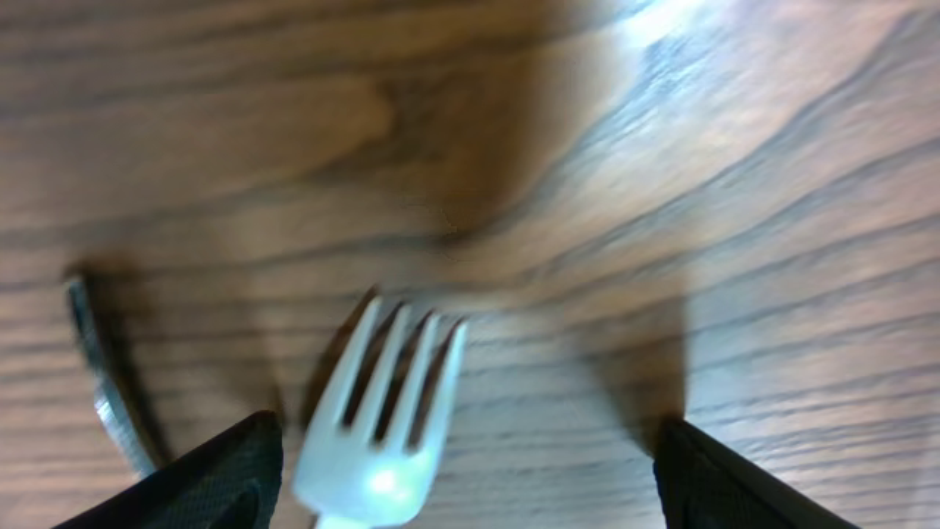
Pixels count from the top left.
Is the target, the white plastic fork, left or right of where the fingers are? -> left
